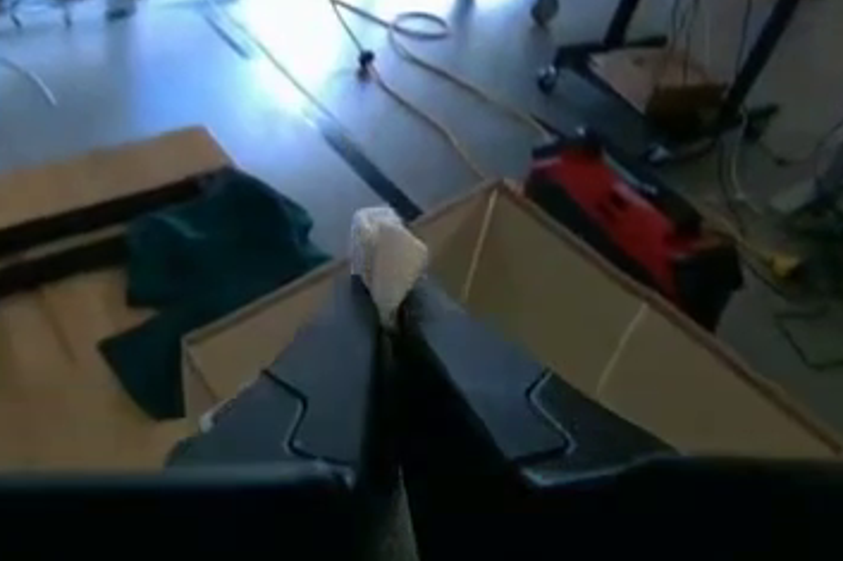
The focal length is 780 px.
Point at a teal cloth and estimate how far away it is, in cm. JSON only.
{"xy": [220, 249], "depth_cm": 77.0}
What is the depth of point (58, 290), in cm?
76.1
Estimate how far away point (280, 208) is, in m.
0.778
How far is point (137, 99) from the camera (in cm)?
252.7
